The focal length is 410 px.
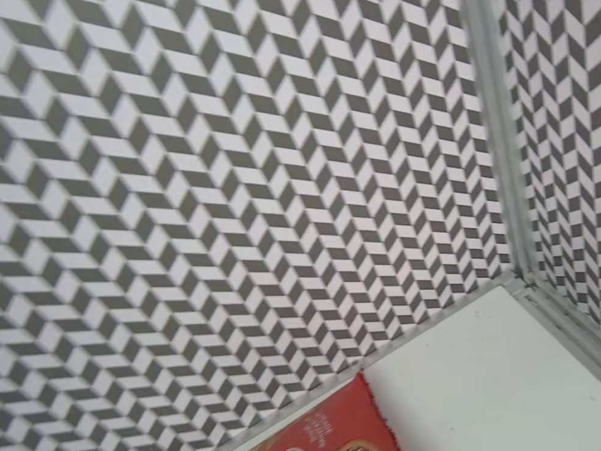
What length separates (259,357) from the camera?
0.598 meters

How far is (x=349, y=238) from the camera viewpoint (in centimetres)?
54.9

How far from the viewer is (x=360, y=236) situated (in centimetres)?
55.1

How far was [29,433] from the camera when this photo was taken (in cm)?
57.8

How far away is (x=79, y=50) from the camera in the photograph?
0.432 meters

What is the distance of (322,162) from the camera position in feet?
1.649

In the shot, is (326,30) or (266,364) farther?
(266,364)

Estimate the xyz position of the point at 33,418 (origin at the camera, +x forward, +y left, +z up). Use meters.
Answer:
(0.572, 0.305, -0.217)

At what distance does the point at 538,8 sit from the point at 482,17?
0.259ft

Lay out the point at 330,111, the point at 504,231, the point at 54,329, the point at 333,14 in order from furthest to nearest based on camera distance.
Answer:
the point at 504,231 → the point at 54,329 → the point at 330,111 → the point at 333,14

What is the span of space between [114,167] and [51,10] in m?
0.130

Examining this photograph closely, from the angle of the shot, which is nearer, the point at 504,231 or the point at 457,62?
the point at 457,62

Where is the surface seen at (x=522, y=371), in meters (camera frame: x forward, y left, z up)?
(0.466, -0.286, -0.176)

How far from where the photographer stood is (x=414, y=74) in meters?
0.476

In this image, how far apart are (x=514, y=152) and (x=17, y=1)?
0.529 meters

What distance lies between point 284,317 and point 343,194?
0.597 ft

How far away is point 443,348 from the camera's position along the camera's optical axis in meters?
0.557

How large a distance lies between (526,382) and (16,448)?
2.067ft

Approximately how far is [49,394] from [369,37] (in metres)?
0.538

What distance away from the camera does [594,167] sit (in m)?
0.378

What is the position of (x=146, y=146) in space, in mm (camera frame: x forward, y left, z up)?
(471, 146, 73)

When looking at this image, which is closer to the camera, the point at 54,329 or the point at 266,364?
the point at 54,329

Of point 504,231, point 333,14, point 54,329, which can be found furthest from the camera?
point 504,231
